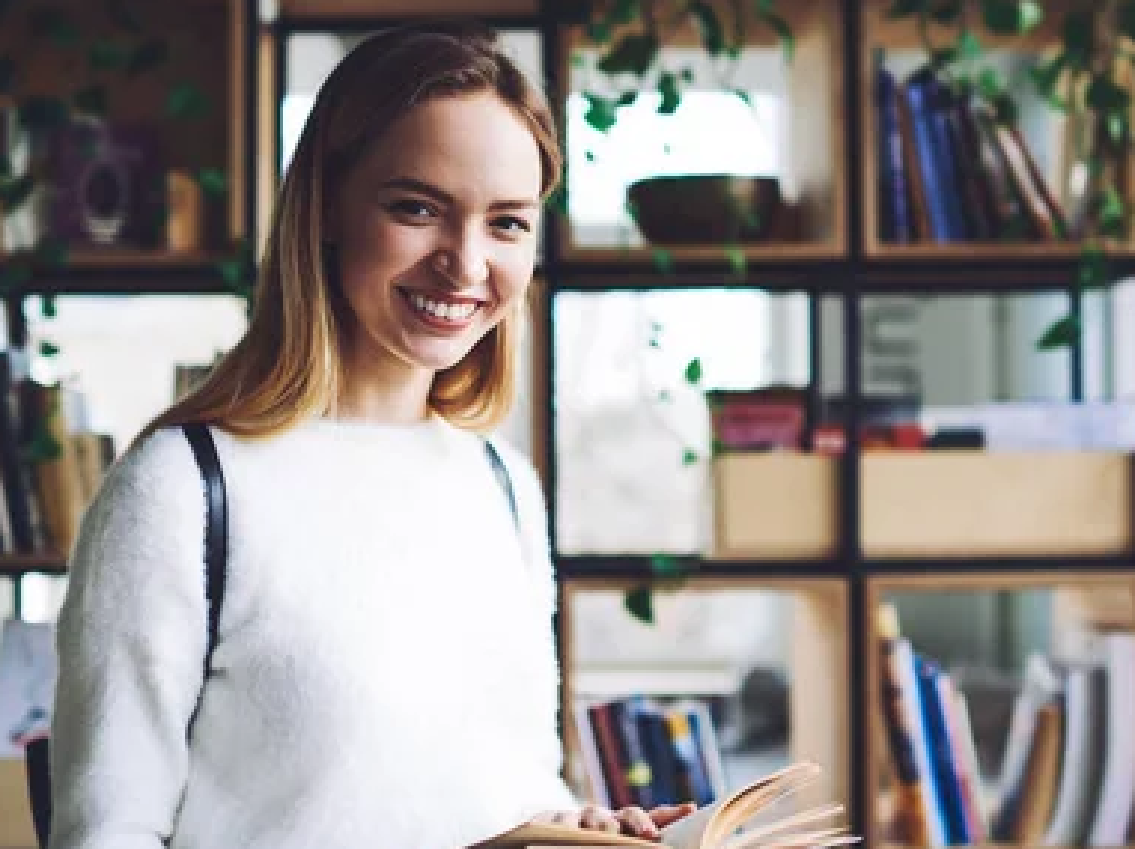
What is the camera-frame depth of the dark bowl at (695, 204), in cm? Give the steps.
Opposite edges: (626, 210), (784, 206)
Real size across the view ~ 24.5 cm
Apparent size = sqrt((784 - 626)**2 + (210 - 206)**2) = 158 px
Focal length ~ 1480 px
Depth = focal length * real size / apparent size = 1480 * 24.5 / 158 = 229.5 cm
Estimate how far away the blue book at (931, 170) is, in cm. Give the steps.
Opposite edges: (916, 79), (939, 243)
Real size across the view ~ 26.1 cm
Apparent size = sqrt((939 - 916)**2 + (243 - 79)**2) = 166 px
Depth = focal length * real size / apparent size = 1480 * 26.1 / 166 = 232.7 cm
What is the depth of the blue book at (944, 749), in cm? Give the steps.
Opposite edges: (925, 658), (956, 844)
Real size across the view ~ 29.5 cm
Apparent size = sqrt((956 - 925)**2 + (844 - 658)**2) = 189 px
Depth = focal length * real size / apparent size = 1480 * 29.5 / 189 = 231.0 cm
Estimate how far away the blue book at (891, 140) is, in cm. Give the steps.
Opposite edges: (878, 58), (899, 243)
Real size across the view ~ 29.4 cm
Apparent size = sqrt((899 - 878)**2 + (243 - 58)**2) = 186 px
Depth = focal length * real size / apparent size = 1480 * 29.4 / 186 = 233.9 cm
